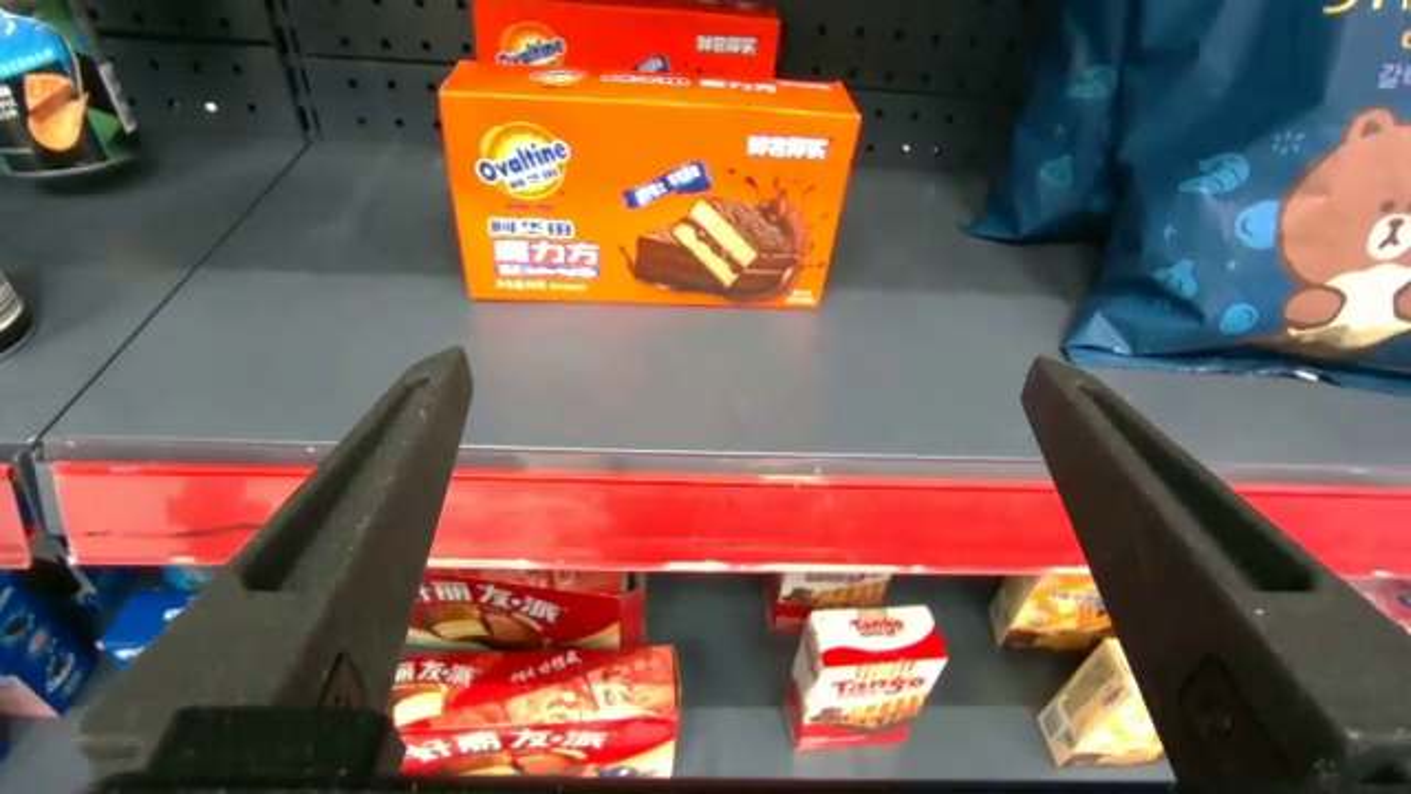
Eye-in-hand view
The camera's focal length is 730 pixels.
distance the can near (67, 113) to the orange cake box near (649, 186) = 31.3 cm
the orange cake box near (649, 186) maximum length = 16.9 cm
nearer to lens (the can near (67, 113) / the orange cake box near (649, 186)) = the orange cake box
